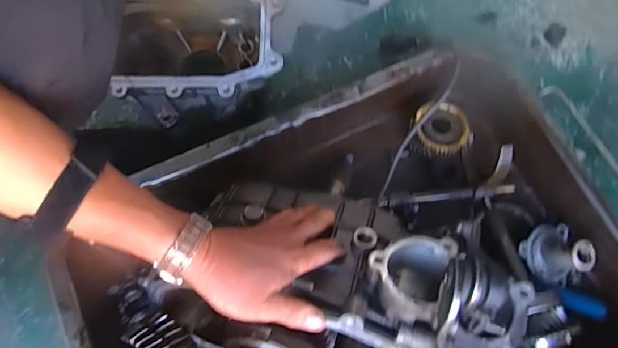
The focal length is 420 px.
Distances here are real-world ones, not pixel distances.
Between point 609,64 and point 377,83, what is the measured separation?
0.41 meters

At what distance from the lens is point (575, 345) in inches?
19.61

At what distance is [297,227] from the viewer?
0.40 meters

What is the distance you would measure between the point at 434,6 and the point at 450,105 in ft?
0.75

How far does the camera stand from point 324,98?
0.55m

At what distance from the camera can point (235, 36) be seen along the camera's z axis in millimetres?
634

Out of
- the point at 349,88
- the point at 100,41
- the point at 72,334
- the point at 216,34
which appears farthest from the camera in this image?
the point at 216,34

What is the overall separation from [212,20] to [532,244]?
542 mm

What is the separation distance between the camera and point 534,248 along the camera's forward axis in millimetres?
548

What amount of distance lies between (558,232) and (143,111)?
612mm

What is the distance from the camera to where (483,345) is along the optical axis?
1.451ft

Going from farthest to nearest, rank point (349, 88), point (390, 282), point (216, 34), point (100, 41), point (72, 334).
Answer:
point (216, 34) → point (349, 88) → point (72, 334) → point (390, 282) → point (100, 41)

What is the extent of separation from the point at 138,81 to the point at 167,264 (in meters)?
0.29

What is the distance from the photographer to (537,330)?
49.7 centimetres

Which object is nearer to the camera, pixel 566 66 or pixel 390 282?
pixel 390 282

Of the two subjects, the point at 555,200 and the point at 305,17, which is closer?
the point at 555,200

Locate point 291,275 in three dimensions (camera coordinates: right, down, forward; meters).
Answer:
(-0.015, 0.086, 0.355)

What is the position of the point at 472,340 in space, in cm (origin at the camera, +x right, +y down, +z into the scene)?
(17.4, 17.7, 44.7)

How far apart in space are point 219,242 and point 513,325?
32.4 cm

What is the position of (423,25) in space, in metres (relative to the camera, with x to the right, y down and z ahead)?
(0.193, -0.252, 0.711)

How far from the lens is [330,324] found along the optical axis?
1.188 feet

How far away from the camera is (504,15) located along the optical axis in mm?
720

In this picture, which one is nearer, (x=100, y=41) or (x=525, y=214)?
(x=100, y=41)
